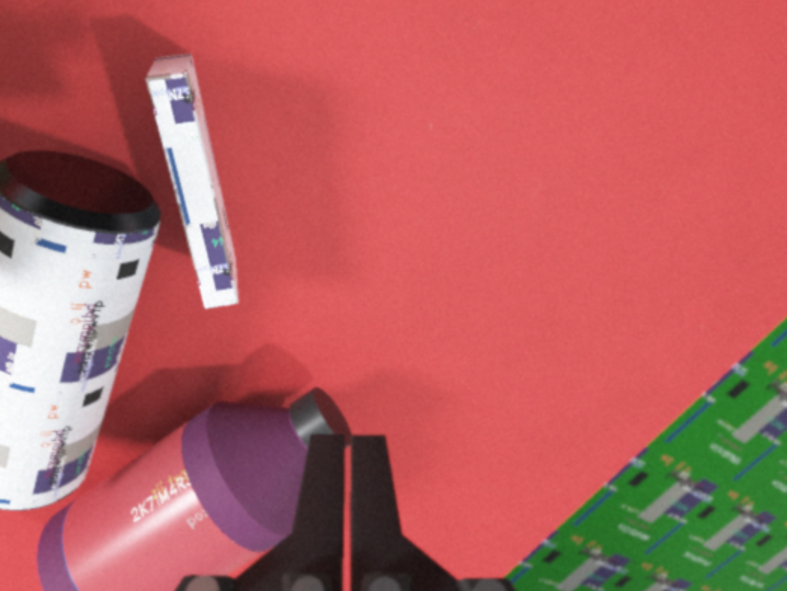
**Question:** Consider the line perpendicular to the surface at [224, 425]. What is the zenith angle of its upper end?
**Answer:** 88°

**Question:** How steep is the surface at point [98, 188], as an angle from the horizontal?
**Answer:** 90°

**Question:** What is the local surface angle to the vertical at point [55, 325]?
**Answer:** 82°

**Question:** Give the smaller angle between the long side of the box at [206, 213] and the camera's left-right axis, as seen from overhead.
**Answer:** 87°

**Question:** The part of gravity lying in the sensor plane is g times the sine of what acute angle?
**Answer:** 34°

